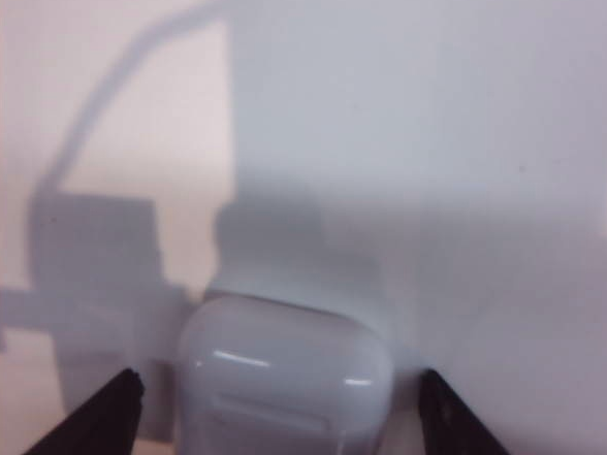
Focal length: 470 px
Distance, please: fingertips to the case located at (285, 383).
0.9 cm
